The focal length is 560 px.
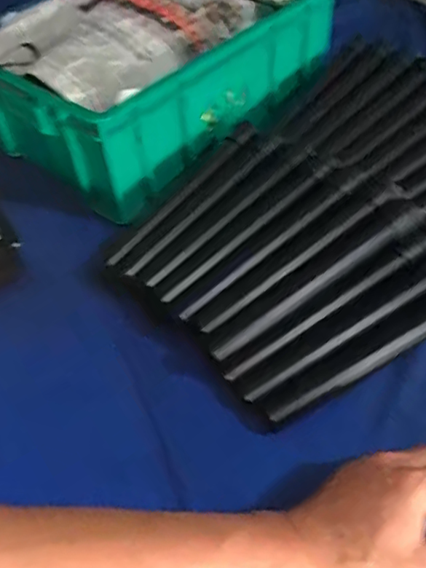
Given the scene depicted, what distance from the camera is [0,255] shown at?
609mm

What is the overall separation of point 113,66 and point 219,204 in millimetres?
191

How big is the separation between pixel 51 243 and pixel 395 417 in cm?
40.3

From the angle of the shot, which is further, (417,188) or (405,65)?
(405,65)

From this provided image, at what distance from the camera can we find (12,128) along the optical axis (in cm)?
66.5

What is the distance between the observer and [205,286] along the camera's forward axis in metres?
0.518

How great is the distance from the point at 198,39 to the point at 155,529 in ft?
1.780

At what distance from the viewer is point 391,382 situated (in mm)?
476

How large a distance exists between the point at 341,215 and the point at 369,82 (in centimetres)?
25.3

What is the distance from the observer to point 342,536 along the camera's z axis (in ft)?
1.152

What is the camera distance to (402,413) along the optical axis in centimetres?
46.1

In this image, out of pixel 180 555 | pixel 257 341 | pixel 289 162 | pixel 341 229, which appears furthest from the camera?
pixel 289 162

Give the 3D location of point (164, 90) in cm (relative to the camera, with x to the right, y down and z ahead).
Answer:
(-5.0, -19.9, 57.0)

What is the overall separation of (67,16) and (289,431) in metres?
0.574

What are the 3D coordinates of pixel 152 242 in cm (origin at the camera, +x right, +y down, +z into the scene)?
(-5.9, -4.1, 55.2)

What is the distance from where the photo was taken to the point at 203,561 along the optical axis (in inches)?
12.84

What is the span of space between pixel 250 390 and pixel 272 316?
0.069m

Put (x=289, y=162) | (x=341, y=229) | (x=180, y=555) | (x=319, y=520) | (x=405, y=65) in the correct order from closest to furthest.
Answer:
(x=180, y=555) → (x=319, y=520) → (x=341, y=229) → (x=289, y=162) → (x=405, y=65)

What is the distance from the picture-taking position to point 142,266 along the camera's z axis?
1.759 feet

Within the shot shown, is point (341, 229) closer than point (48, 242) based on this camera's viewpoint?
Yes

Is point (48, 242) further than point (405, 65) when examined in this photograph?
No

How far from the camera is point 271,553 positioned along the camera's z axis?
343 mm

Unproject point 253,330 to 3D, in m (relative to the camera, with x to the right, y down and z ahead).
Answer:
(0.035, 0.040, 0.489)
